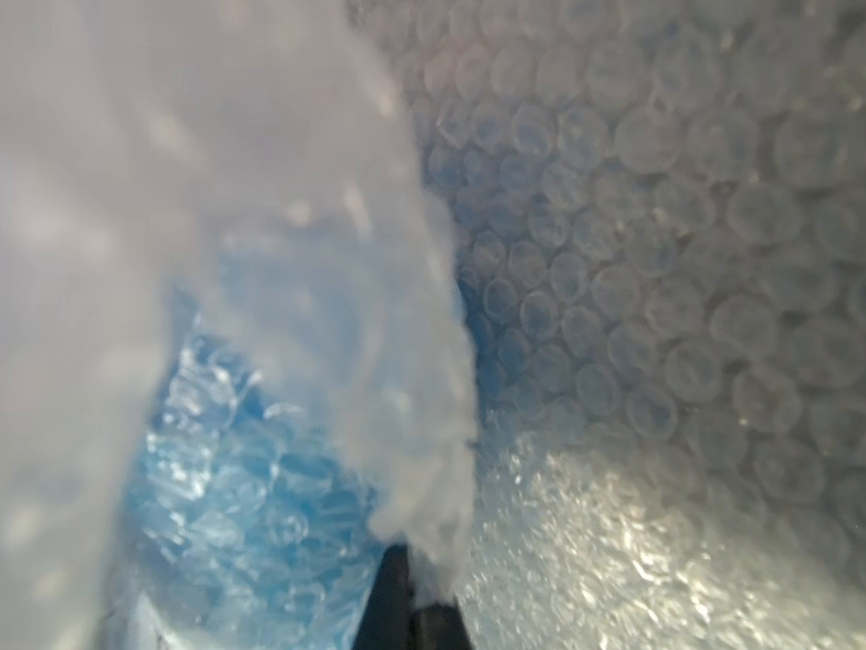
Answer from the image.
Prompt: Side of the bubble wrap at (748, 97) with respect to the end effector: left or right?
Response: right

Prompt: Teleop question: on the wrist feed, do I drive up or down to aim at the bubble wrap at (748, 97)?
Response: up

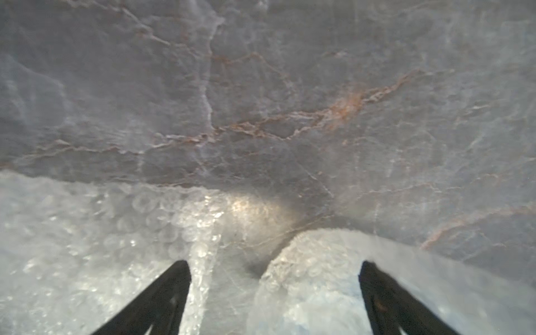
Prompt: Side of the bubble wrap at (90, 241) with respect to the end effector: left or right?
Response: left

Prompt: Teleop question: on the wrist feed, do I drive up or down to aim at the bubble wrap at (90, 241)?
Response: up

